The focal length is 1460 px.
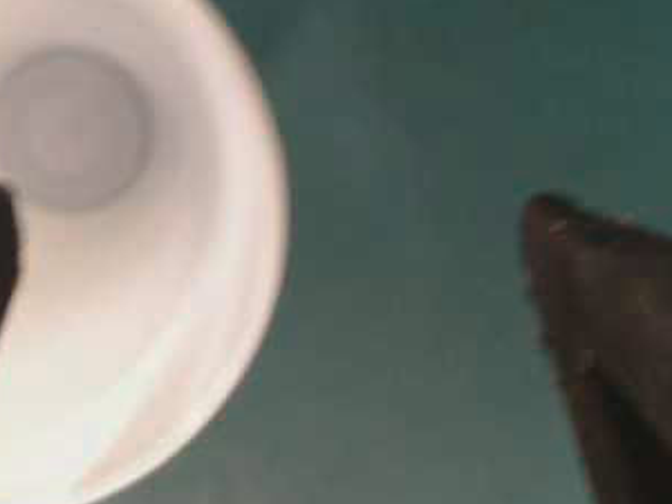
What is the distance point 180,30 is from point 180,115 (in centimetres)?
5.9

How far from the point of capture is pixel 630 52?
0.805 ft

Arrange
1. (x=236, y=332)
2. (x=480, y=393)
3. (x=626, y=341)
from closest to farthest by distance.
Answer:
(x=626, y=341) < (x=236, y=332) < (x=480, y=393)

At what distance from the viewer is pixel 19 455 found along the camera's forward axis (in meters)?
0.193

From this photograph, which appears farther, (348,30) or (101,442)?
(348,30)

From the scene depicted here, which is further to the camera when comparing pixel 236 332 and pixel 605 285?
pixel 236 332

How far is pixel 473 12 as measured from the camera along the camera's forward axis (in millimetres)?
243

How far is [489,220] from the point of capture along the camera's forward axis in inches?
9.85

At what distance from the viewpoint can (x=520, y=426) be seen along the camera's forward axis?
10.13 inches

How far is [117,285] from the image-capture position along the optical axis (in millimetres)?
233

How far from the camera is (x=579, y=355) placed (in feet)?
0.448

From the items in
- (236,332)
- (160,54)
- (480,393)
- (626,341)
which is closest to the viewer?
(626,341)

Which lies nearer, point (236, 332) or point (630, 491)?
point (630, 491)

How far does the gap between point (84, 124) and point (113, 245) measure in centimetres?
2.1

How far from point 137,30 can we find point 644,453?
0.392 feet

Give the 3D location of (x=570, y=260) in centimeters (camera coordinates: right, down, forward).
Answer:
(2.2, 0.1, 13.6)

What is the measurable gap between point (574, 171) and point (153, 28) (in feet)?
0.270

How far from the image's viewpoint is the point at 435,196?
249 mm

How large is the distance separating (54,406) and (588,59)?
0.106 meters

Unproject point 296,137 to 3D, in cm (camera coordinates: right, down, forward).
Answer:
(-0.7, -1.9, 24.7)

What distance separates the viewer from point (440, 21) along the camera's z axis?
244mm

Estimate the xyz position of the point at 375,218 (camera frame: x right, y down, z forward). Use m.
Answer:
(0.007, -0.006, 0.250)

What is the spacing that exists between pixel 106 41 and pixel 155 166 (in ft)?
0.074
